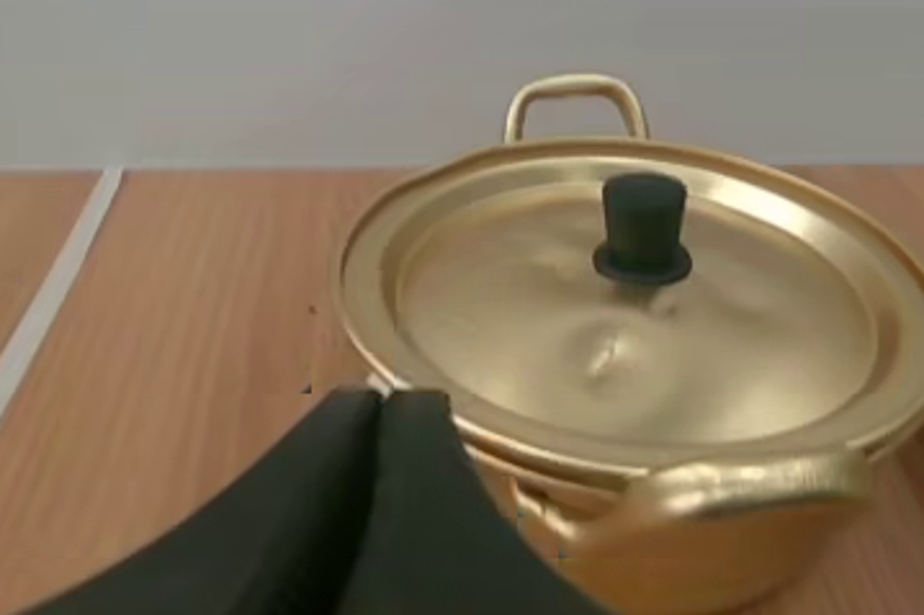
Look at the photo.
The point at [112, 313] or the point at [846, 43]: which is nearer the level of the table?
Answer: point at [112, 313]
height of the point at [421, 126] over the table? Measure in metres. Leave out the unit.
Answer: 0.022
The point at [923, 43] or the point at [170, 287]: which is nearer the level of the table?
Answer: point at [170, 287]
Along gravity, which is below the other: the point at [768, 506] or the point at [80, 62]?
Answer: point at [80, 62]
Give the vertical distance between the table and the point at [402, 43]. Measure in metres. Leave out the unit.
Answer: 0.065
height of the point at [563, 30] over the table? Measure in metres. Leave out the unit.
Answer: 0.072
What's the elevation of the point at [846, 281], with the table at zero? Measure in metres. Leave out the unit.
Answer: 0.068
